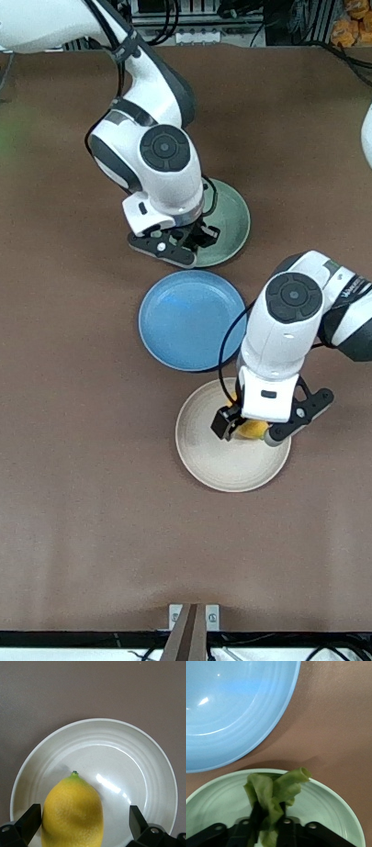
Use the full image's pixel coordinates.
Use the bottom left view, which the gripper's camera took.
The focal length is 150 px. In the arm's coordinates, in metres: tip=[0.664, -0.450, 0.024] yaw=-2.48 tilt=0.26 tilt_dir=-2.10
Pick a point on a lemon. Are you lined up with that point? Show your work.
Lemon: at (72, 814)
Spot straight below the gripper: (85, 812)
Gap right in the picture ≈ -0.016 m
Gap up in the picture ≈ 0.011 m
Picture right, in the arm's axes = (cos(yaw), sin(yaw)) = (cos(-2.48), sin(-2.48)) = (-0.789, -0.614)
Picture up, in the arm's axes = (-sin(yaw), cos(yaw)) = (0.614, -0.789)
Move = gap right · picture right + gap up · picture up = -0.016 · (-0.789, -0.614) + 0.011 · (0.614, -0.789) = (0.019, 0.001) m
Target = tip + move = (0.664, -0.450) + (0.019, 0.001) = (0.683, -0.449) m
Distance to move = √(0.019² + 0.001²) = 0.019 m
Lined up (within 0.02 m)? 0.019 < 0.02, so yes
